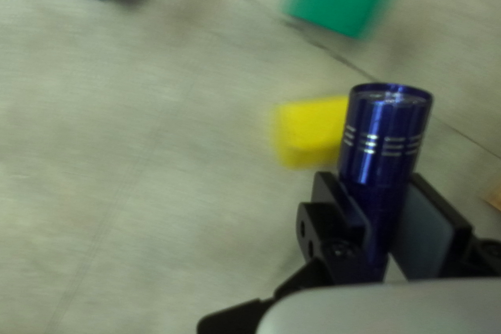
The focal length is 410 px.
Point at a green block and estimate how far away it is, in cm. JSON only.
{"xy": [337, 4], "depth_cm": 19.1}
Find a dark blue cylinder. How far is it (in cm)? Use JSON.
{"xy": [389, 108], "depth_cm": 13.6}
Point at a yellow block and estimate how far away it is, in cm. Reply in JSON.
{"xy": [309, 119], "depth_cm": 22.9}
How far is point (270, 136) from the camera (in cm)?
26.5
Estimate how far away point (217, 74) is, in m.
0.24
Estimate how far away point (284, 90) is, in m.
0.25
